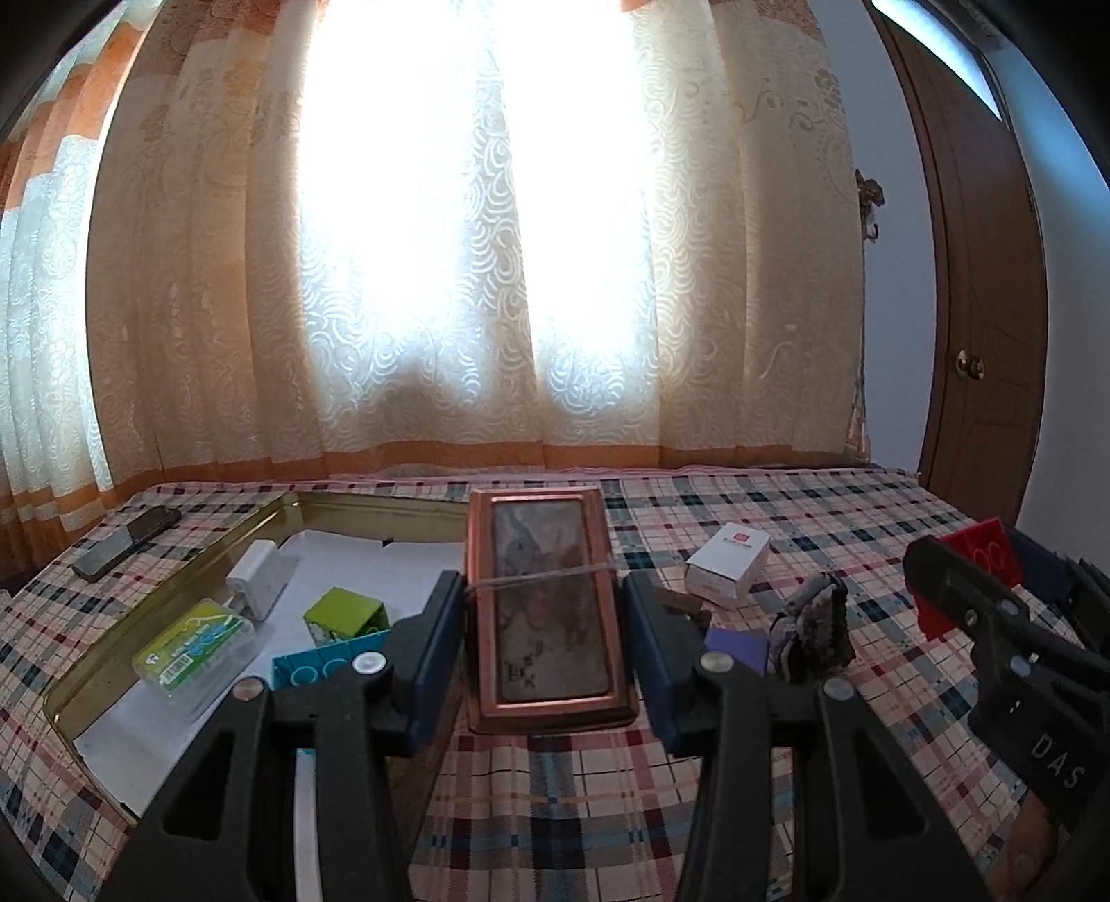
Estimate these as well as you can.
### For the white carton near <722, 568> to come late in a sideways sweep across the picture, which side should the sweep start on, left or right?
Left

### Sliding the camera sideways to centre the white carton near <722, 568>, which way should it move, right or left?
Right

